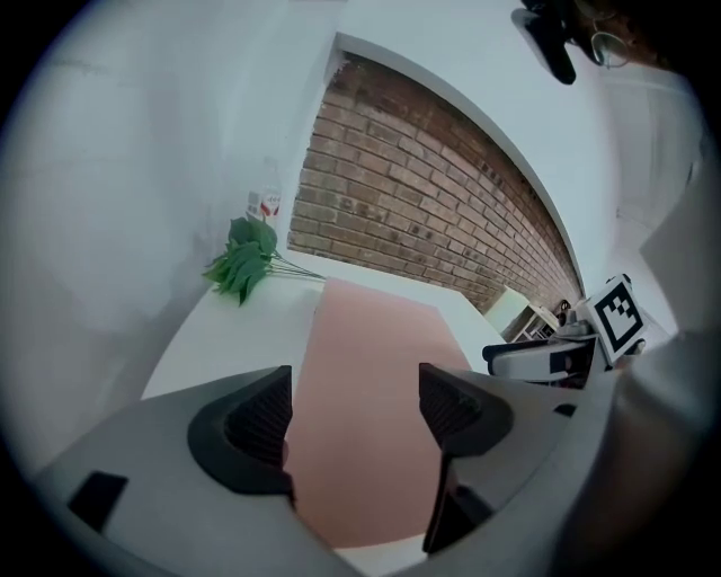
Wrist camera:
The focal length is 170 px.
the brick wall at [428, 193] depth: 63 cm
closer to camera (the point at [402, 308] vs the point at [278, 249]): The point at [402, 308]
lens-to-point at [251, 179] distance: 32 cm
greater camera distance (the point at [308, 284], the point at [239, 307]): The point at [308, 284]
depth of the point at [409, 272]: 83 cm
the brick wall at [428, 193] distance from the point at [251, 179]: 64 cm
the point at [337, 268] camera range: 46 cm
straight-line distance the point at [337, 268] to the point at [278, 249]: 17 cm
